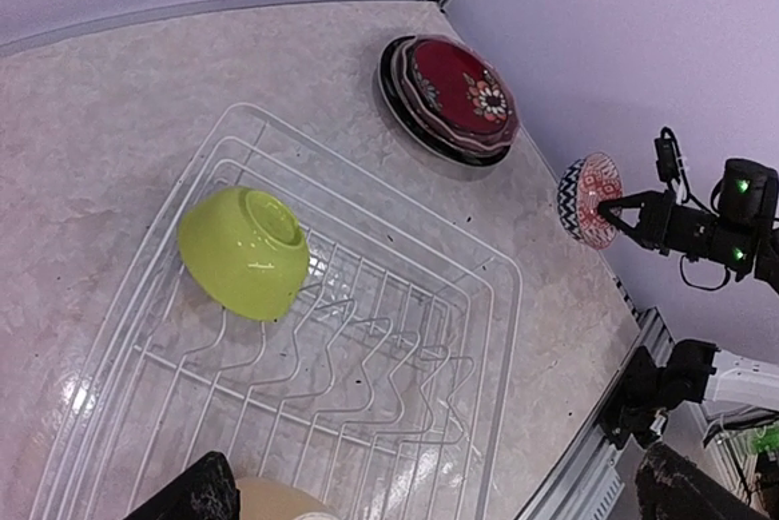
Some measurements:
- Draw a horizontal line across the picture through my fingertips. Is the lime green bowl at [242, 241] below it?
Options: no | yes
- no
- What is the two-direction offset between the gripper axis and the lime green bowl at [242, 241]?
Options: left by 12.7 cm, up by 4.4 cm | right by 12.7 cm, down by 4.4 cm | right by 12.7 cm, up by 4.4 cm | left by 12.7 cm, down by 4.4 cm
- left by 12.7 cm, down by 4.4 cm
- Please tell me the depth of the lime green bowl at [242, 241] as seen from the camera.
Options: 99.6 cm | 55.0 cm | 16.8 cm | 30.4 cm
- 30.4 cm
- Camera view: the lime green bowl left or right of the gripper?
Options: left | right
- left
